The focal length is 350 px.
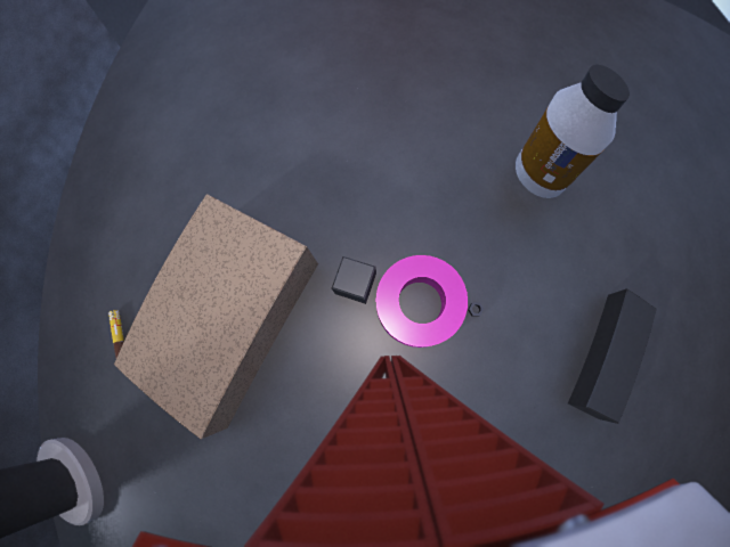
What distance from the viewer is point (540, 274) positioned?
0.827ft

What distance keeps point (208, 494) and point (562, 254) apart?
34.4 centimetres

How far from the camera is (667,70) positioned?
30.7 cm

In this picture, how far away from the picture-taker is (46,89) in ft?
1.156

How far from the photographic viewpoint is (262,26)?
1.094 feet

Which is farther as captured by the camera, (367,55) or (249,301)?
(367,55)

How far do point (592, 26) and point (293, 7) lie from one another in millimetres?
396

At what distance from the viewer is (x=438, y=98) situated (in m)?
0.294

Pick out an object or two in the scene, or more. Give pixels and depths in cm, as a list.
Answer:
- battery (116, 331): 24.7 cm
- bottle (572, 132): 18.7 cm
- nut (480, 309): 24.4 cm
- box (213, 315): 21.1 cm
- block (354, 279): 23.3 cm

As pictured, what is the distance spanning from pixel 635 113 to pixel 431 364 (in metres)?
0.361

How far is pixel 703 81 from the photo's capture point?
0.305 metres

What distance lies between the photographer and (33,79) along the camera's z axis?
0.319 metres

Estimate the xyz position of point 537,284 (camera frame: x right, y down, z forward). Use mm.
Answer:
(134, 8, 250)

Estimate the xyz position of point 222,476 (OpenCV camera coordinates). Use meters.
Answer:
(-0.110, 0.157, 0.226)

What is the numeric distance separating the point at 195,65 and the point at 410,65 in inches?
9.56

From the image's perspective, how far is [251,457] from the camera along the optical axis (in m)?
0.230

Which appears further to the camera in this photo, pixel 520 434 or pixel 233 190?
pixel 233 190

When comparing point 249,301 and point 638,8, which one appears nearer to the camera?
point 249,301
